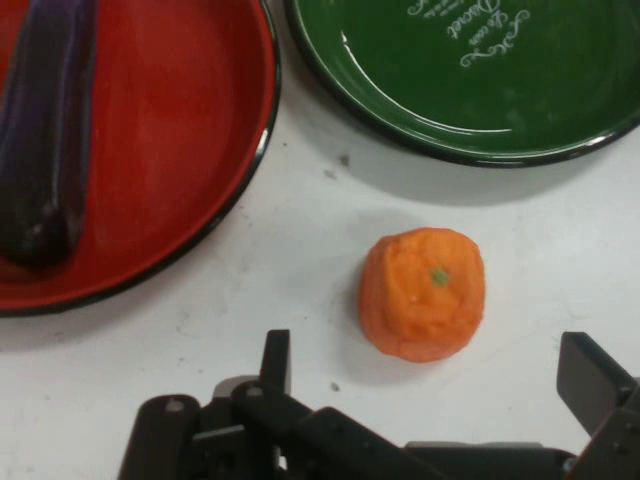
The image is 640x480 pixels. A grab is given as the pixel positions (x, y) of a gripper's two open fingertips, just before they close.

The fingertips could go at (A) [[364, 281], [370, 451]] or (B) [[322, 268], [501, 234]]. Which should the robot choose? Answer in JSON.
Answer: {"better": "B", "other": "finger_hits_object"}

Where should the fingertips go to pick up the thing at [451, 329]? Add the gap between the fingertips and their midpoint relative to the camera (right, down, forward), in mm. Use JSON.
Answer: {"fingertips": [[342, 292], [496, 307]], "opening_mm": 72, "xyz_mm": [46, 28, 284]}

